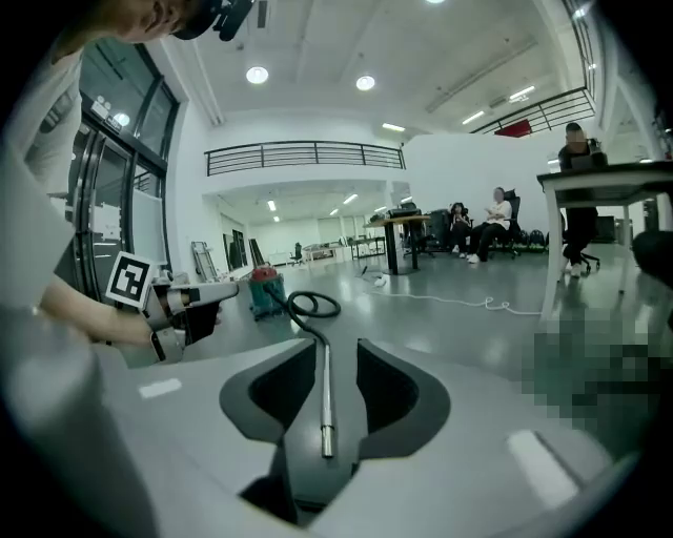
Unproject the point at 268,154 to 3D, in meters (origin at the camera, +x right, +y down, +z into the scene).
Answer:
(-1.770, -2.825, 3.461)

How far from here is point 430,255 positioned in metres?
3.124

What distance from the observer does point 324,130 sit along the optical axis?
389.4 cm

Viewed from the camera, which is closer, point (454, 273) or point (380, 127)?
point (454, 273)

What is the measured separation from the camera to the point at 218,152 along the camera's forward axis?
310.2 centimetres

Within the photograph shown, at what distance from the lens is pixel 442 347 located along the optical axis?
0.619m

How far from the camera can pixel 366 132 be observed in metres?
4.325

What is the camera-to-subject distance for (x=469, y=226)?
2.554m

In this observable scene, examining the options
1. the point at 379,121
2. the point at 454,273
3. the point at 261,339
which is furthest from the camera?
the point at 379,121

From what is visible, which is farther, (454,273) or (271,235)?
(271,235)

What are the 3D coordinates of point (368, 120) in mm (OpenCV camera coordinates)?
(1074, -4927, 4298)

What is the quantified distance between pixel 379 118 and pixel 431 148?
2544 mm

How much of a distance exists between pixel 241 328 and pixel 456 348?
1.385 metres

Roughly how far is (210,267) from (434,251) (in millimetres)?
5234

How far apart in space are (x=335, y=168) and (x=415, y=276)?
3.605 meters

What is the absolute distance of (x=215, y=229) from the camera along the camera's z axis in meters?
3.908

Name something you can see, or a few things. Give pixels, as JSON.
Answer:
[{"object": "wand", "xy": [325, 394]}]

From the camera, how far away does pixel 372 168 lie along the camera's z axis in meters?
4.241
